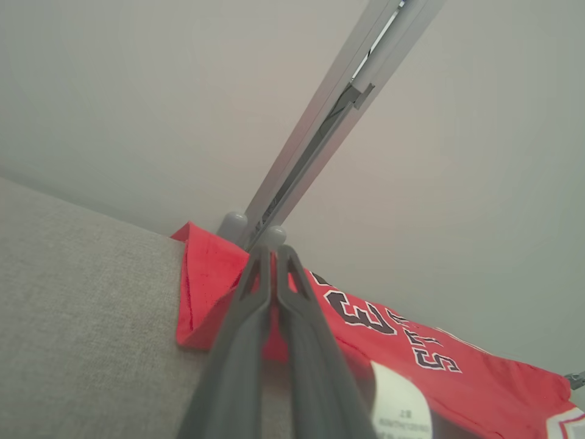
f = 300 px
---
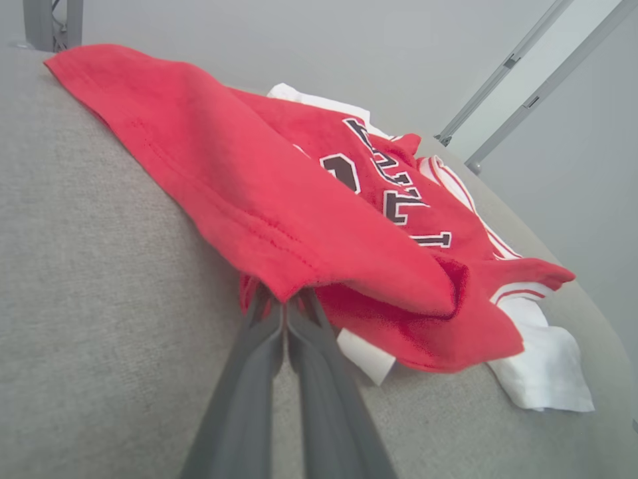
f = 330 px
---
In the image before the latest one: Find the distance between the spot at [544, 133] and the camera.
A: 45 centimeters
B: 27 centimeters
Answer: A
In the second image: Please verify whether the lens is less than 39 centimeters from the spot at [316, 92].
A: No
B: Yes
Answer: A
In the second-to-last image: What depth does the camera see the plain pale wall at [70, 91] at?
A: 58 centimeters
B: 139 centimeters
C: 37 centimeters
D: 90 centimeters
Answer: C
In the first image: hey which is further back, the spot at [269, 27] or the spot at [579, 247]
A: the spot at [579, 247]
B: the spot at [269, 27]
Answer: A
